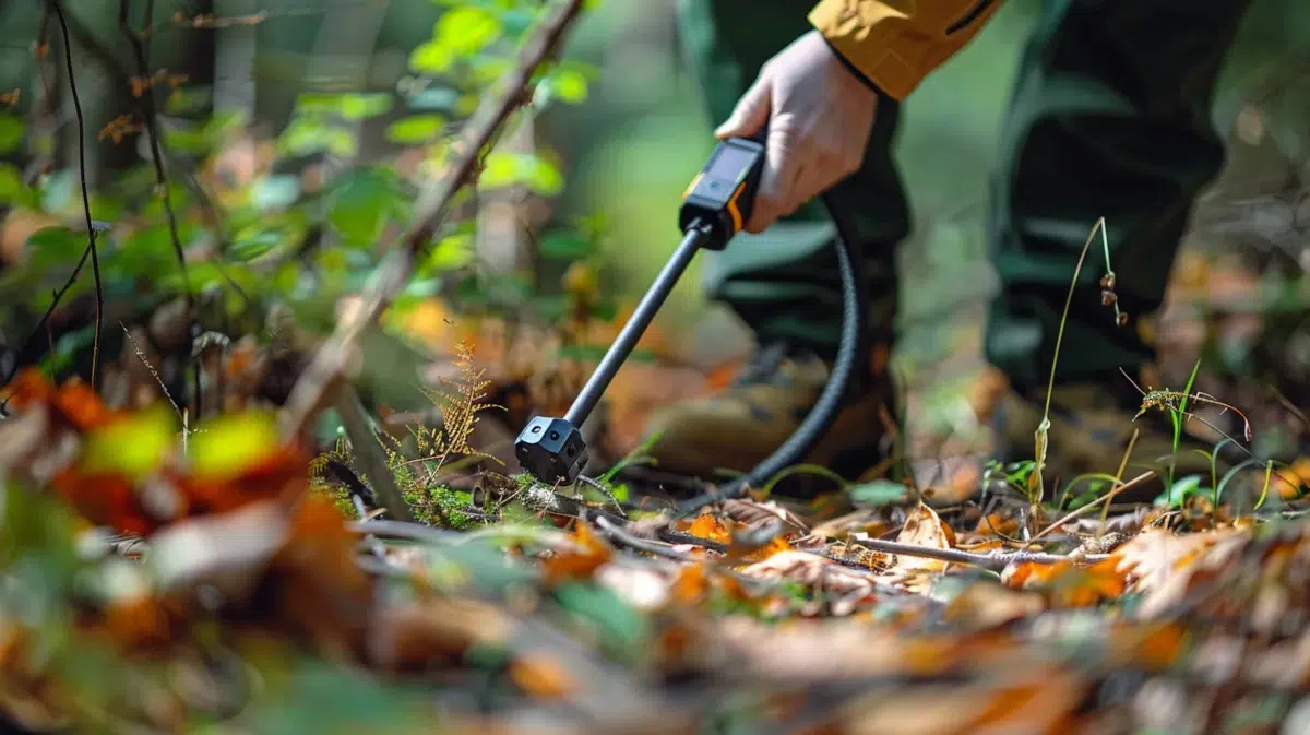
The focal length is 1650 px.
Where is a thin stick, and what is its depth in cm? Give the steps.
Pixel: (968, 556)
Endpoints: (850, 540), (1107, 558)
Size in pixels = √((1107 − 850)² + (558 − 540)²) = 258 px
Physical size ≈ 13.1 cm
Distance = focal length × physical size / size in pixels = 1650 × 13.1 / 258 = 83.8 cm
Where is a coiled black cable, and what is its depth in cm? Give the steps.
Pixel: (836, 378)
Endpoints: (739, 496), (857, 230)
Size in pixels = √((857 − 739)² + (496 − 230)²) = 291 px
Physical size ≈ 20.1 cm
Distance = focal length × physical size / size in pixels = 1650 × 20.1 / 291 = 114.0 cm
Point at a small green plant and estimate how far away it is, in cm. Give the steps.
Pixel: (1050, 386)
Endpoints: (1029, 500), (1103, 217)
Size in pixels = √((1103 − 1029)² + (500 − 217)²) = 293 px
Physical size ≈ 16.9 cm
Distance = focal length × physical size / size in pixels = 1650 × 16.9 / 293 = 95.2 cm
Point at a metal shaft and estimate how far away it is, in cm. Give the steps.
Pixel: (635, 325)
Endpoints: (570, 422), (701, 225)
Size in pixels = √((701 − 570)² + (422 − 225)²) = 237 px
Physical size ≈ 13.6 cm
Distance = focal length × physical size / size in pixels = 1650 × 13.6 / 237 = 94.7 cm
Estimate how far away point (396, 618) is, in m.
0.617
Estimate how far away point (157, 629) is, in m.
0.616
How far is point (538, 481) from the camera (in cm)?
91.0
